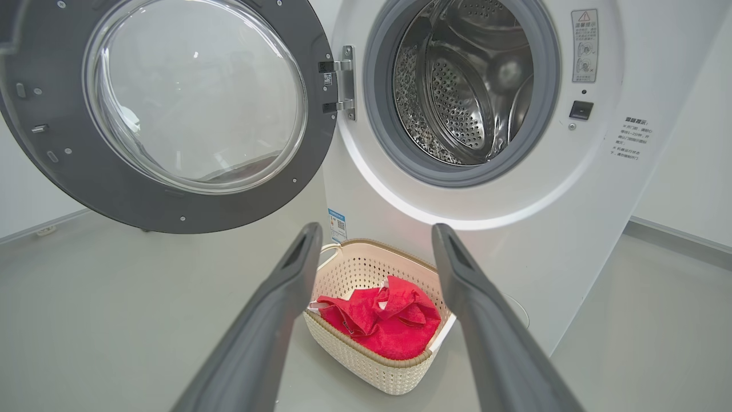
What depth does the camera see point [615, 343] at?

57.3 cm

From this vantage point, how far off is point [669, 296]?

66.6 cm

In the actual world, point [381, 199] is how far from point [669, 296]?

77.5 cm

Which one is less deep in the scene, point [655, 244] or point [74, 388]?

point [74, 388]

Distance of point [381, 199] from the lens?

62.3 cm

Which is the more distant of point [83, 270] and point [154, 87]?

point [83, 270]

